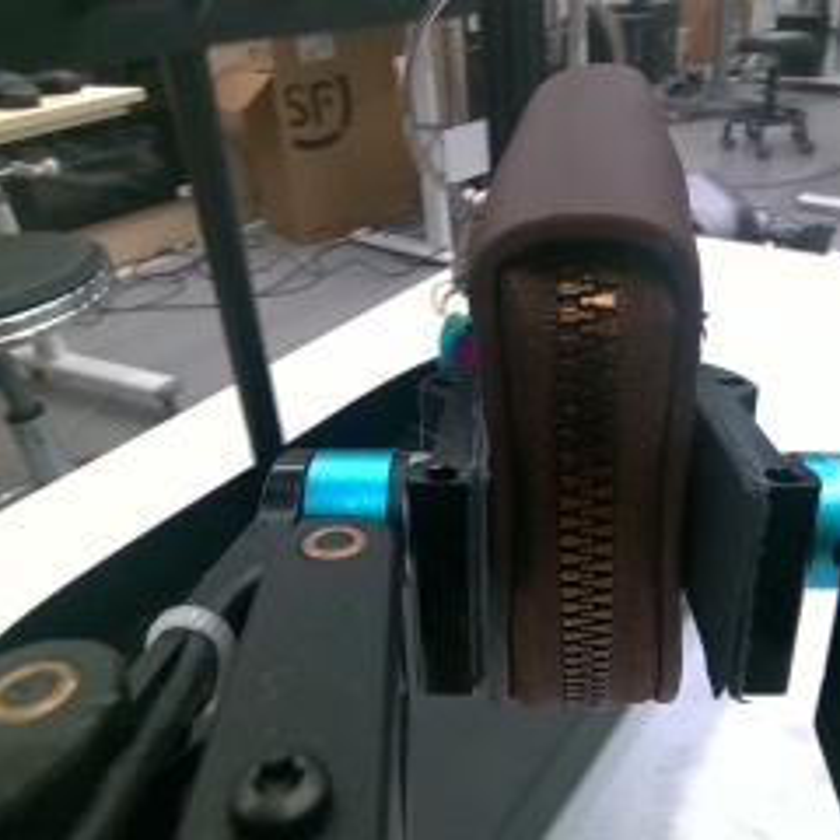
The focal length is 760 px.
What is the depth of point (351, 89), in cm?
231.4
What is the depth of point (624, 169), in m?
0.084
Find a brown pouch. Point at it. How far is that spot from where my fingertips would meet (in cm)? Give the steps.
Where the fingertips would meet: at (579, 470), depth ≈ 11.4 cm
Brown pouch: at (582, 264), depth ≈ 7.3 cm
Ahead = object depth - fingertip depth = 7.3 - 11.4 = -4.1 cm
Right of the fingertips ≈ -0.3 cm
Down from the fingertips ≈ -2.2 cm
Total distance = √(ahead² + right² + down²) = √((-4.1)² + (-0.3)² + (-2.2)²) = 4.7 cm
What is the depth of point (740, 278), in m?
0.483
